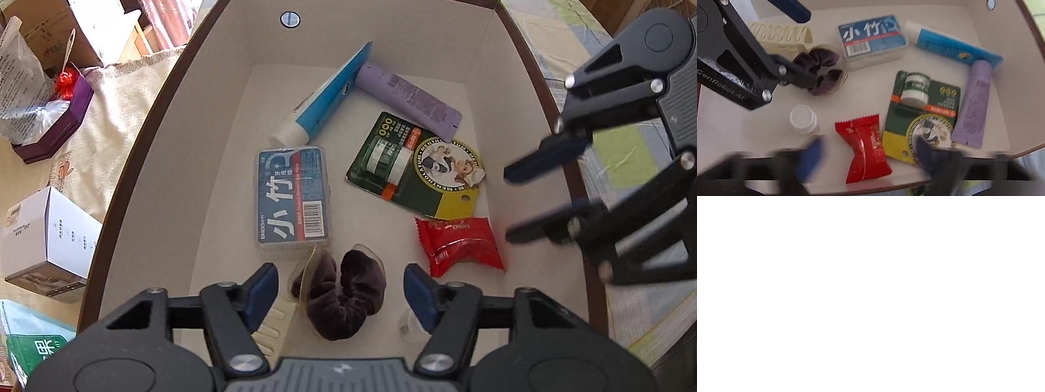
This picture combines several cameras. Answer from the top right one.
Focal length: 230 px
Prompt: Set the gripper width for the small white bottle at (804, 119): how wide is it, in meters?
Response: 0.029 meters

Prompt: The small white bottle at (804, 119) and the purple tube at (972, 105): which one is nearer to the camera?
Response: The small white bottle

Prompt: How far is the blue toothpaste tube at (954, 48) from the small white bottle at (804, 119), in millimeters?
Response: 203 millimeters

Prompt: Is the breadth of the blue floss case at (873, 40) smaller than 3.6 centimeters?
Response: No

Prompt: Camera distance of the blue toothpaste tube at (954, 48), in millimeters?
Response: 275 millimeters

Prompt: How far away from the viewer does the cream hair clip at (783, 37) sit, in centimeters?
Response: 24.6 centimeters

